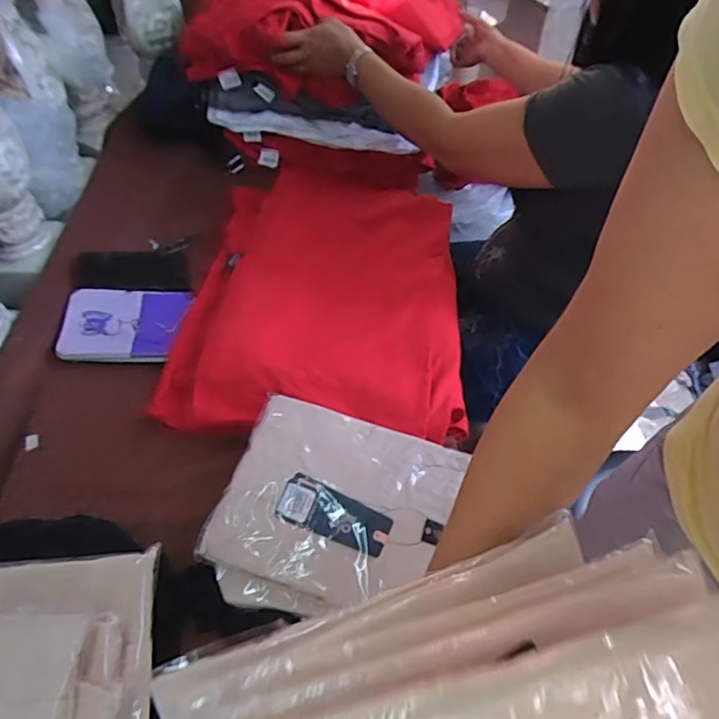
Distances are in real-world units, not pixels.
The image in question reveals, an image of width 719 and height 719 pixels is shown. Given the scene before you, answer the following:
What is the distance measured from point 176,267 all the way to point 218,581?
0.54 meters

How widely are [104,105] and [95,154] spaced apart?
0.10 m

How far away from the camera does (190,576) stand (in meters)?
0.59

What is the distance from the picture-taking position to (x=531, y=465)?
1.175 ft

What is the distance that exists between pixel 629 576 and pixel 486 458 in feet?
0.38

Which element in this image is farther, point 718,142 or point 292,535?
point 292,535

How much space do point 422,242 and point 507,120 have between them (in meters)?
0.24

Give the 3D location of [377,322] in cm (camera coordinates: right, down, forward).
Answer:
(2.7, -5.4, 79.2)

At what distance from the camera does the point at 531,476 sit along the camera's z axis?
0.36m

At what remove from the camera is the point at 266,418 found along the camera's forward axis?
0.64 metres

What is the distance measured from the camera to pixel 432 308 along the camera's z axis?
811 mm

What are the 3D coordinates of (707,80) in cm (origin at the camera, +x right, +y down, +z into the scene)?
(12.5, -10.1, 19.5)

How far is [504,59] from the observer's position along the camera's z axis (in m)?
1.17

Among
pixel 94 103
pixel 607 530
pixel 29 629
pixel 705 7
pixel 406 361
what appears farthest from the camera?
pixel 94 103

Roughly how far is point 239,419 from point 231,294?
0.22 meters

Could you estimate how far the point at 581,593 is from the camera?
11.86 inches

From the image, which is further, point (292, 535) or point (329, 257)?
point (329, 257)

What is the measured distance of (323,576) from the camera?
55.5cm

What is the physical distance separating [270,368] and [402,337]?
197 millimetres

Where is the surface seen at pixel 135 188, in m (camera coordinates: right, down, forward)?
(-0.395, -0.302, 0.954)

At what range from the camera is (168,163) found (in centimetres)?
98.7

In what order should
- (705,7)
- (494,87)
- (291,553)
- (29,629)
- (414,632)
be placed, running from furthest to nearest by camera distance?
1. (494,87)
2. (291,553)
3. (29,629)
4. (414,632)
5. (705,7)

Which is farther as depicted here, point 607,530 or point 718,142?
point 607,530
